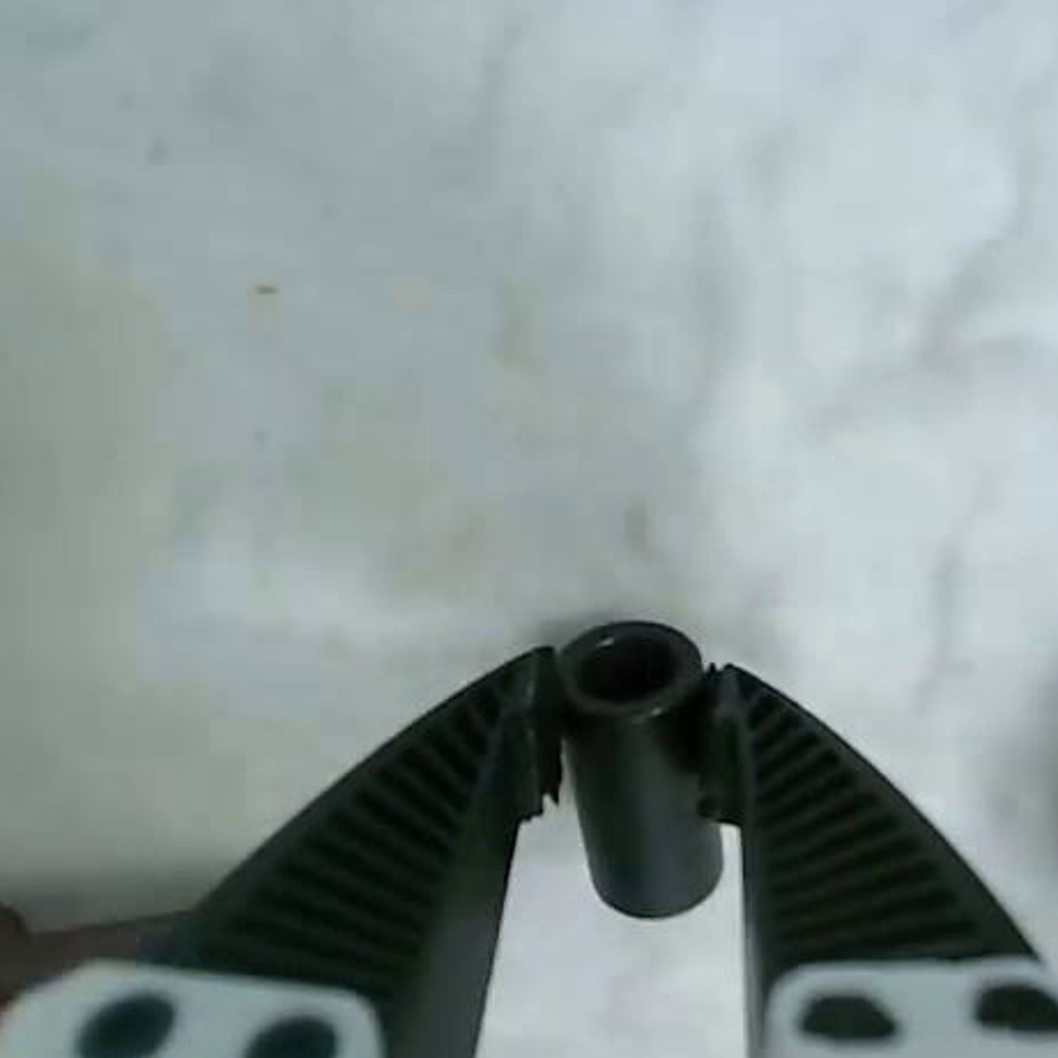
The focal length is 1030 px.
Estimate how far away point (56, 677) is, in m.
0.136
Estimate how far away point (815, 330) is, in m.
0.114
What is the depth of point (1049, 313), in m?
0.112
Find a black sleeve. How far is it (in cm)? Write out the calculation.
Position in the image: (638, 776)
Edges: (631, 621), (659, 916)
Span in the image = sqrt((659 - 631)**2 + (916 - 621)**2) = 296 px
Real span ~ 3.7 cm
Distance from the camera = focal length * real span / span in the image = 1030 * 3.7 / 296 = 12.9 cm
